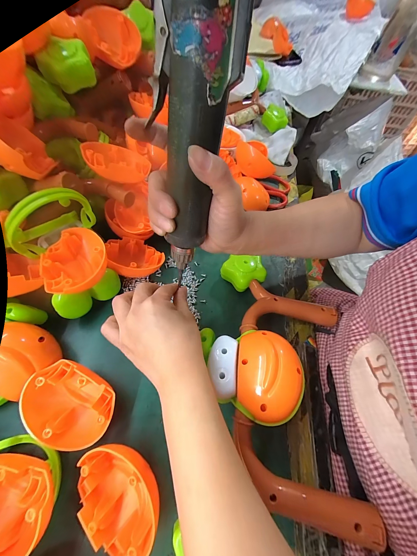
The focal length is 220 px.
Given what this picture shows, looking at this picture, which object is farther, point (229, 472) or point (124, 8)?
point (124, 8)

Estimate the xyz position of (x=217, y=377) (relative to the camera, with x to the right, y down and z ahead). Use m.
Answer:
(0.010, 0.107, 0.233)

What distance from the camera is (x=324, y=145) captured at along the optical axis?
1.011 m

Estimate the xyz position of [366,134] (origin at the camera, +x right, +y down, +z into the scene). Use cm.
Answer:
(65.1, -59.1, 89.1)

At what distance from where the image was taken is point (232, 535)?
0.124 metres

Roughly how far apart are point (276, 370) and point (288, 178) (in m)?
0.476

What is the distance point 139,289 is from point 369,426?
25.7 centimetres

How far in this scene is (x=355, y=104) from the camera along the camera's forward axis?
1083 millimetres

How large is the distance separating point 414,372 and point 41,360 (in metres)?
0.344

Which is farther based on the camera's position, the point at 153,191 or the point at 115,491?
the point at 115,491

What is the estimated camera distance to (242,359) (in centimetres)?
23.1

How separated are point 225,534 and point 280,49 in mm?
1261

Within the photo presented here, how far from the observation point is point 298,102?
0.646 meters

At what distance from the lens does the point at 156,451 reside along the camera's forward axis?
245 mm

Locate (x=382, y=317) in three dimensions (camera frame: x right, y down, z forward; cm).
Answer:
(15.3, 3.5, 19.0)

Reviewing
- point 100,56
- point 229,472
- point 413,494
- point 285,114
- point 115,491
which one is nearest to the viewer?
point 229,472

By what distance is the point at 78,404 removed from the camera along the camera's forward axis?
9.99 inches

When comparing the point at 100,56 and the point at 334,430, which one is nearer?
the point at 334,430

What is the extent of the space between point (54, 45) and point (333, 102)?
69.5 centimetres

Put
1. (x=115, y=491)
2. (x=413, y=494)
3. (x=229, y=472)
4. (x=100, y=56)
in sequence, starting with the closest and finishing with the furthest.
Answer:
(x=229, y=472) → (x=413, y=494) → (x=115, y=491) → (x=100, y=56)

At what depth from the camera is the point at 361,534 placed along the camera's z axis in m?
0.179

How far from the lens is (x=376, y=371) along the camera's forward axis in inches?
8.23

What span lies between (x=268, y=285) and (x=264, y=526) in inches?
10.99
